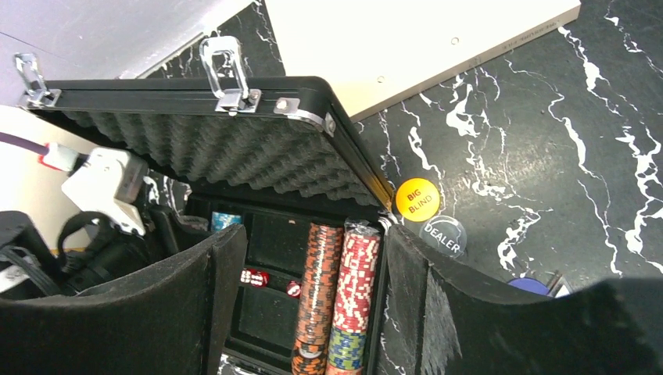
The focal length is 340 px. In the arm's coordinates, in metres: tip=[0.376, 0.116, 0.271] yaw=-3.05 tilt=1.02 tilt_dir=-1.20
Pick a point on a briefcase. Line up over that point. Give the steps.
Briefcase: pixel (249, 137)
Where the gripper would land: (417, 223)
Offset right in the picture ≈ -0.093 m
Offset up in the picture ≈ 0.069 m
Picture right, in the arm's axes = (cos(yaw), sin(yaw)) = (cos(-3.05), sin(-3.05)) = (-0.996, -0.091)
Picture up, in the arm's axes = (-sin(yaw), cos(yaw)) = (0.091, -0.996)
Move = offset right * picture right + offset up * picture up = -0.093 * (-0.996, -0.091) + 0.069 * (0.091, -0.996) = (0.099, -0.060) m
Target = tip + move = (0.376, 0.116) + (0.099, -0.060) = (0.475, 0.056) m
Distance to move = sqrt(0.099^2 + (-0.060)^2) = 0.116 m
Lined up before moving (within 0.02 m)? 0.116 >= 0.02, so no
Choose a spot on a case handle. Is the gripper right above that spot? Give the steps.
Case handle: pixel (238, 99)
Where the gripper would land: (417, 223)
Offset right in the picture ≈ -0.054 m
Offset up in the picture ≈ 0.072 m
Picture right, in the arm's axes = (cos(yaw), sin(yaw)) = (cos(-3.05), sin(-3.05)) = (-0.996, -0.091)
Picture up, in the arm's axes = (-sin(yaw), cos(yaw)) = (0.091, -0.996)
Move = offset right * picture right + offset up * picture up = -0.054 * (-0.996, -0.091) + 0.072 * (0.091, -0.996) = (0.060, -0.067) m
Target = tip + move = (0.376, 0.116) + (0.060, -0.067) = (0.436, 0.049) m
Distance to move = sqrt(0.060^2 + (-0.067)^2) = 0.090 m
Lined up (within 0.02 m)? 0.090 >= 0.02, so no
